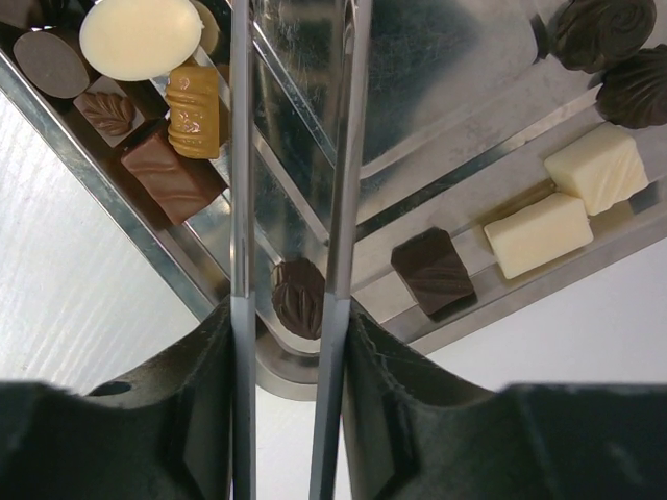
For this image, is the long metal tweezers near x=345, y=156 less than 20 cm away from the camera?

Yes

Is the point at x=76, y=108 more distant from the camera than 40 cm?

No

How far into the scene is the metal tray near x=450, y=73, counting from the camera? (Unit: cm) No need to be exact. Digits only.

17

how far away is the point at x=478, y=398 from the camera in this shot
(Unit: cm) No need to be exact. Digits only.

7

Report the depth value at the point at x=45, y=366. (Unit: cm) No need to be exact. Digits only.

21

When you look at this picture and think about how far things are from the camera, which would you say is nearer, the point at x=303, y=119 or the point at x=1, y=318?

point at x=303, y=119

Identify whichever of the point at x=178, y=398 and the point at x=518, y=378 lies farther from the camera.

point at x=518, y=378

